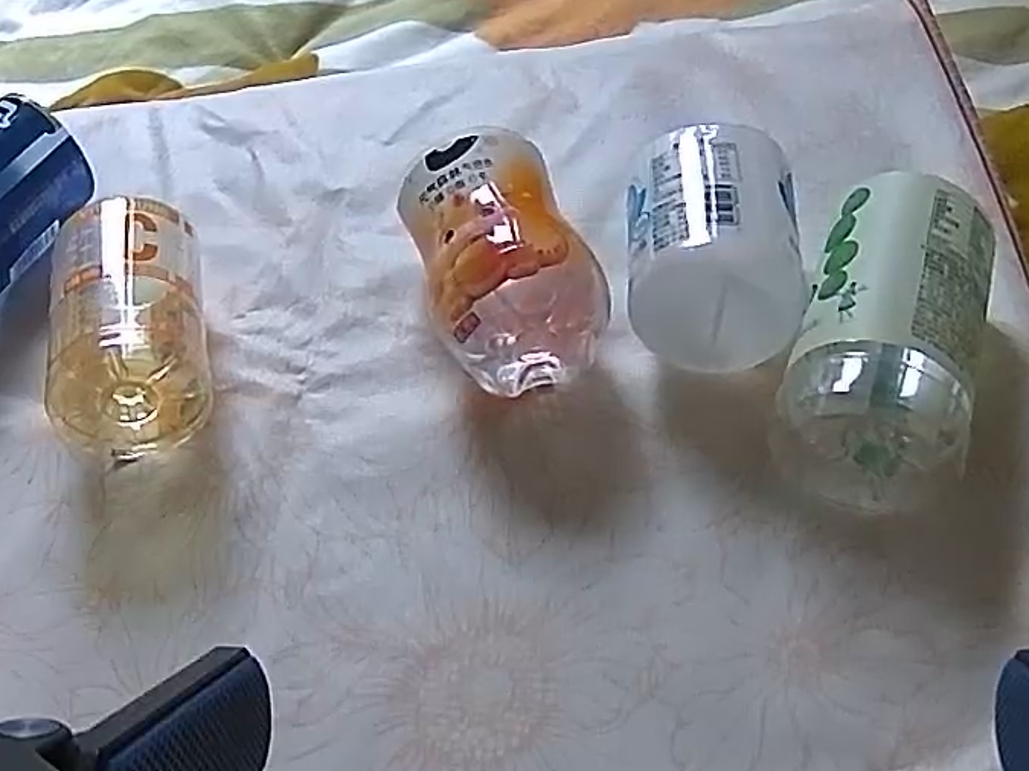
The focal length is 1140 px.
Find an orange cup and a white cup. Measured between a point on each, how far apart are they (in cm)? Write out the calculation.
Orange cup: pixel (506, 267), depth ≈ 36.0 cm
White cup: pixel (712, 247), depth ≈ 36.7 cm
Offset across the image ≈ 6.6 cm
Depth offset = 36.7 − 36.0 = 0.7 cm
Distance = √(offset across the image² + depth offset²) = √(6.6² + 0.7²) = 6.6 cm
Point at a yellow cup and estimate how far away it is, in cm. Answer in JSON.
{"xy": [125, 331], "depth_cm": 35.5}
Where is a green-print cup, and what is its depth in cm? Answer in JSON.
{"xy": [887, 343], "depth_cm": 33.2}
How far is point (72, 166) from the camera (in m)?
0.432
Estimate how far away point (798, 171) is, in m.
0.468
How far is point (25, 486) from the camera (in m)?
0.375
